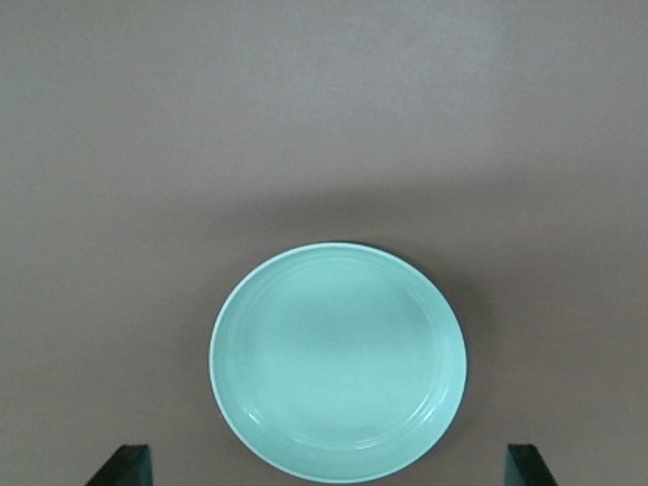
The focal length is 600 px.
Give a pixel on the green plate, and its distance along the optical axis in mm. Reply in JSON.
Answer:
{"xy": [337, 362], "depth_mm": 487}

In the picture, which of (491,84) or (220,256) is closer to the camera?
(491,84)

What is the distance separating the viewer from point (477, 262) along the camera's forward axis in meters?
0.46

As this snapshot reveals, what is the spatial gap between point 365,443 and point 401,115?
266 mm

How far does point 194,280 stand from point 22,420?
0.654ft

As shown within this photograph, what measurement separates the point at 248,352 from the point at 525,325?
22.3cm

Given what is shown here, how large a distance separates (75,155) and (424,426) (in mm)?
348

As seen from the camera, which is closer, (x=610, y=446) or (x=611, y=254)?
(x=611, y=254)

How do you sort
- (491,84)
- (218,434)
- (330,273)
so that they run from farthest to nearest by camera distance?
1. (218,434)
2. (330,273)
3. (491,84)

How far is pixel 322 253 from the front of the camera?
46.4cm

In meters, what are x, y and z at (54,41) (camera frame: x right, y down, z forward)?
(-0.202, -0.152, 0.461)

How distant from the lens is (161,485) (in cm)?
53.1

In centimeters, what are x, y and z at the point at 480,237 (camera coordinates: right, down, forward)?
(12.2, -0.4, 45.9)

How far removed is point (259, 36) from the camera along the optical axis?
445 millimetres

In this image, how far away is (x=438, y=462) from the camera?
19.75 inches

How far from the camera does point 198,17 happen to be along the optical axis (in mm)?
446

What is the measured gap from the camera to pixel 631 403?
1.556ft

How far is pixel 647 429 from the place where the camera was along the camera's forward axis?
47.8 centimetres
